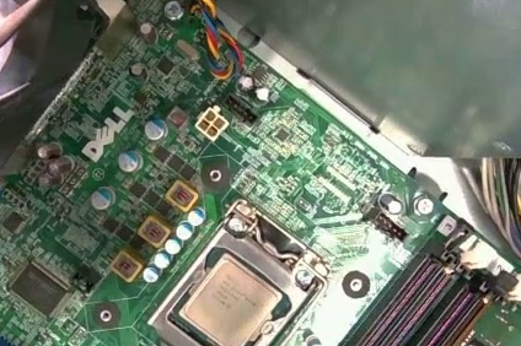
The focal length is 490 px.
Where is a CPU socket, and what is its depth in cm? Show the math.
Position in the image: (254, 277)
Edge pixels: (191, 267), (283, 335)
Size in the image = √((283 − 191)² + (335 − 267)²) = 114 px
Real size ≈ 4.9 cm
Distance from the camera = focal length × real size / size in the image = 490 × 4.9 / 114 = 21.1 cm
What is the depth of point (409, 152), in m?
0.21
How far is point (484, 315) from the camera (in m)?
0.20
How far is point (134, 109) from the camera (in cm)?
20.4
